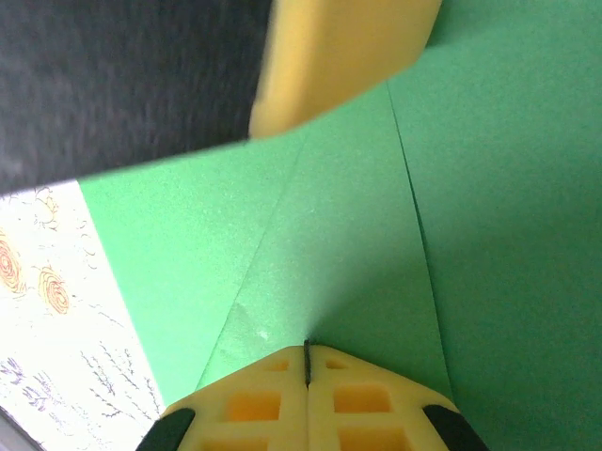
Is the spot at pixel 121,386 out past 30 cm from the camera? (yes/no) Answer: no
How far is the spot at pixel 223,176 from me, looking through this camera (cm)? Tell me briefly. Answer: About 9.3 cm.
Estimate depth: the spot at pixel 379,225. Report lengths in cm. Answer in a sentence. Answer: I'd estimate 7.6 cm.
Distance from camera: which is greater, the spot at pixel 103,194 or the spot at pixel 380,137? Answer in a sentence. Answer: That would be the spot at pixel 103,194.
